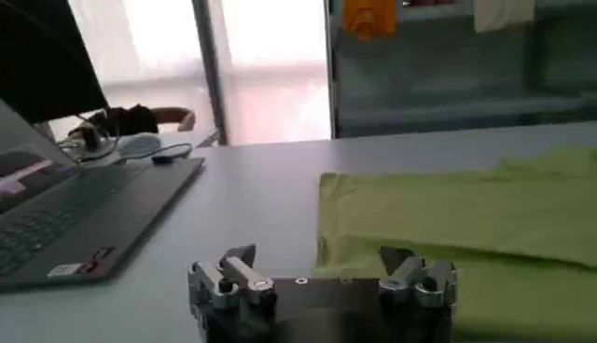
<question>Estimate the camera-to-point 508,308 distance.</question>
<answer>22.6 centimeters</answer>
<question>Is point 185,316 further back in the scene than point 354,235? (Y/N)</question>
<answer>N</answer>
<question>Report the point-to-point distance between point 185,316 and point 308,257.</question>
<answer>12.3 centimeters</answer>
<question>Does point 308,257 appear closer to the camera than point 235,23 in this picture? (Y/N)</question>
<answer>Y</answer>
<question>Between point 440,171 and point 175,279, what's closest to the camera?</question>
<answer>Point 175,279</answer>
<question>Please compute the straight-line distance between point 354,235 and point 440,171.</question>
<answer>22.9 centimeters</answer>
